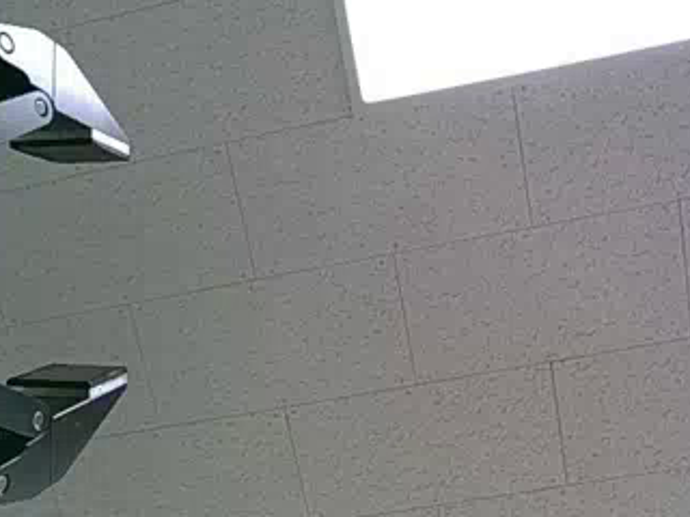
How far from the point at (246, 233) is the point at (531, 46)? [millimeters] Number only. 688
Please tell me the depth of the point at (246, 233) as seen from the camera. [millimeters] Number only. 984
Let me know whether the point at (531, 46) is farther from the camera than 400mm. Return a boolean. True
